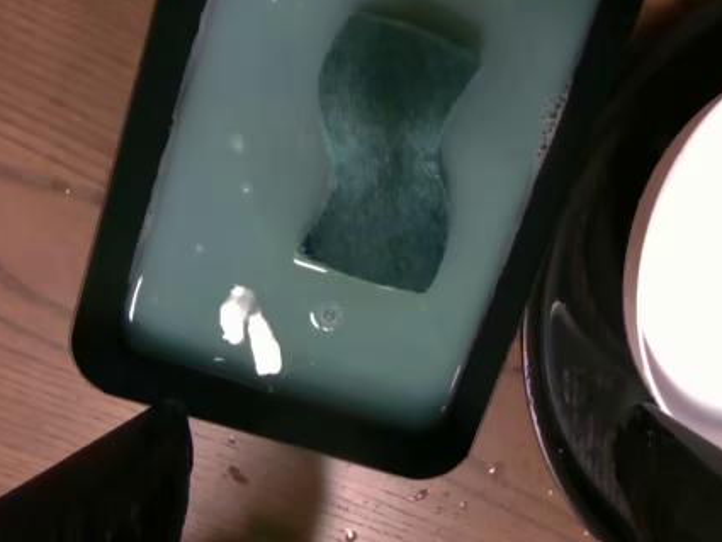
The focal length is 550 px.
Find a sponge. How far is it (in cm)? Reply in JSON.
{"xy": [388, 152], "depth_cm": 24.6}
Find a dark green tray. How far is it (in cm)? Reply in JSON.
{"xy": [129, 254], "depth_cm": 26.7}
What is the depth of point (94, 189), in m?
0.268
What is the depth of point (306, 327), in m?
0.282
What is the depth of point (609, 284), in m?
0.286
